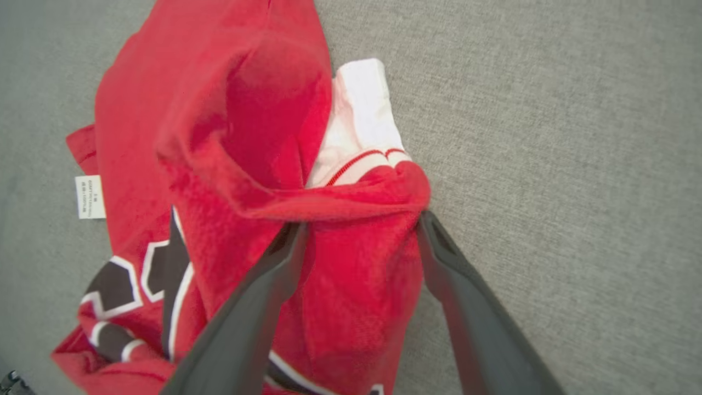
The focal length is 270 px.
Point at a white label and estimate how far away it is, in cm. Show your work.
Position in the image: (89, 184)
Edge pixels: (88, 175), (92, 218)
Apparent size = sqrt((92 - 88)**2 + (218 - 175)**2) = 43 px
Physical size ~ 2.7 cm
Distance = focal length * physical size / apparent size = 270 * 2.7 / 43 = 17.0 cm
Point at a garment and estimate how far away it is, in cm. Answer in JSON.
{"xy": [220, 133], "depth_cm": 9.3}
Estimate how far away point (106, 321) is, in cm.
9.7
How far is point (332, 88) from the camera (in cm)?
13.4
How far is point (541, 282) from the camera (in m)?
0.111
